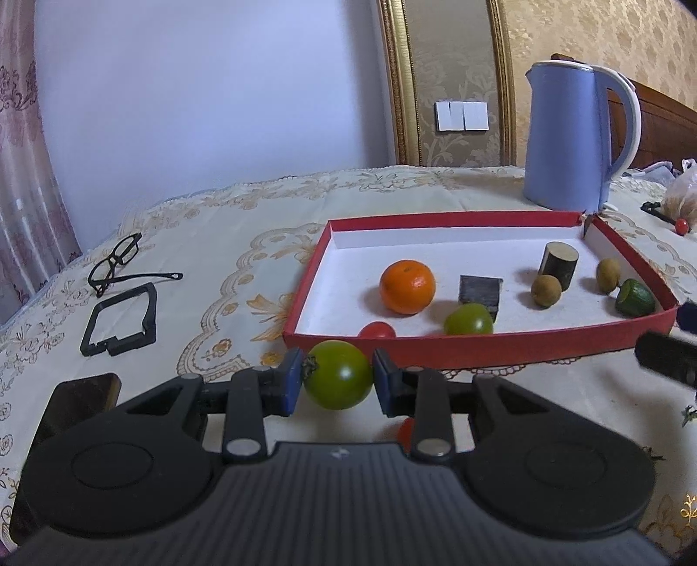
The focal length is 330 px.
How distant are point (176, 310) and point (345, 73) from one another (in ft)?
2.80

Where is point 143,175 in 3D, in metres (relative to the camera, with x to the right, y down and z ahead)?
(-0.655, -0.336, 0.900)

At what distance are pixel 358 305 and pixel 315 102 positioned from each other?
0.81 m

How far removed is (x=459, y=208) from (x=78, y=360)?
0.51 meters

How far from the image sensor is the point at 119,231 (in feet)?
1.93

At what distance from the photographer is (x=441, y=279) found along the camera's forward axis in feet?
0.94

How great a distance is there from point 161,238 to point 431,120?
772 mm

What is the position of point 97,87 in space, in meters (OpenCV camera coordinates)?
(-0.816, -0.635, 0.718)

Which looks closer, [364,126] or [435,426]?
[435,426]

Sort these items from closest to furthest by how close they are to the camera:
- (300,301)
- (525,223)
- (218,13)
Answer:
(300,301) < (525,223) < (218,13)

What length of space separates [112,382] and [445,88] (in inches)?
39.11

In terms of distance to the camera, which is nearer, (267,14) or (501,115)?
(267,14)

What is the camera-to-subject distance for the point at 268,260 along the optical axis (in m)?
0.36

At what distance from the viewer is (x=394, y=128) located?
0.84 m

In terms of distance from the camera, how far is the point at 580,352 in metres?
0.17

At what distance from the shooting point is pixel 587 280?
25.0cm

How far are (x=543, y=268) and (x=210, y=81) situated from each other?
3.218 ft

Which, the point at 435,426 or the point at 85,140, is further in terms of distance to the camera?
the point at 85,140

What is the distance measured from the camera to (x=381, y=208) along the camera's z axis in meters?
0.46

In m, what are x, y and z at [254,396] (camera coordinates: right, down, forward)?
(-0.024, 0.033, 0.083)

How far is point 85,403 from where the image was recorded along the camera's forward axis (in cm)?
18.2

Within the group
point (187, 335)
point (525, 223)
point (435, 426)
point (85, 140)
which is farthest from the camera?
point (85, 140)

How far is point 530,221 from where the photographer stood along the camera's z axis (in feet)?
1.05
